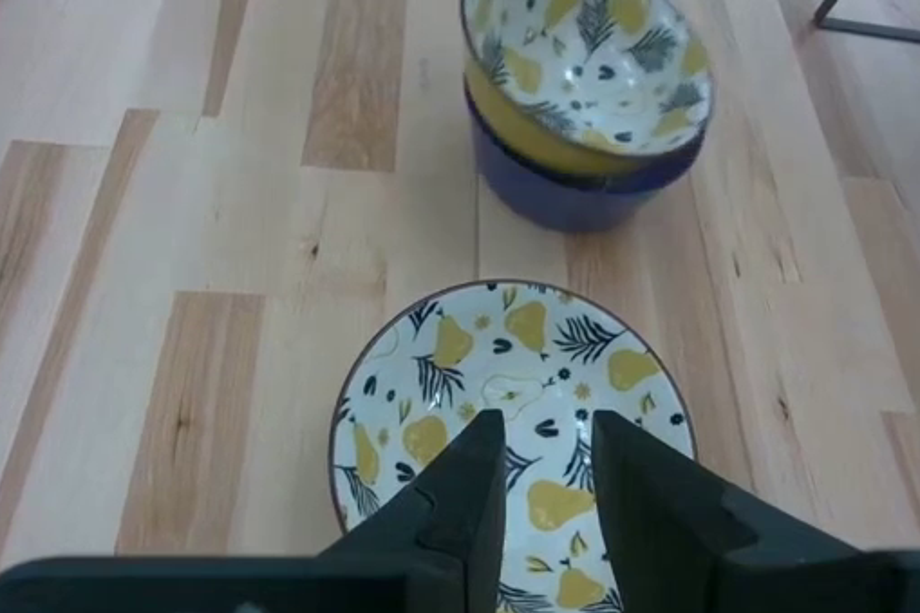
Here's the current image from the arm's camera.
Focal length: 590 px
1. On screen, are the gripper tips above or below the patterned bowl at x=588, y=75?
The gripper tips appear below the patterned bowl at x=588, y=75 in the image.
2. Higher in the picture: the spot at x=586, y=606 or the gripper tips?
The gripper tips are higher in the picture.
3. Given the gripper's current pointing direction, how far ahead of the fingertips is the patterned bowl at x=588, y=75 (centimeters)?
That'd be 20.9 centimeters.
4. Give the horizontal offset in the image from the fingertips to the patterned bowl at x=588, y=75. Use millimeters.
35 millimeters to the right, approximately.
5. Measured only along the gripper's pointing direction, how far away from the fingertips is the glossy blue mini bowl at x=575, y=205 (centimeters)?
I'd say 18.0 centimeters.
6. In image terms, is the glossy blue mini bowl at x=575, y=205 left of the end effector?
No
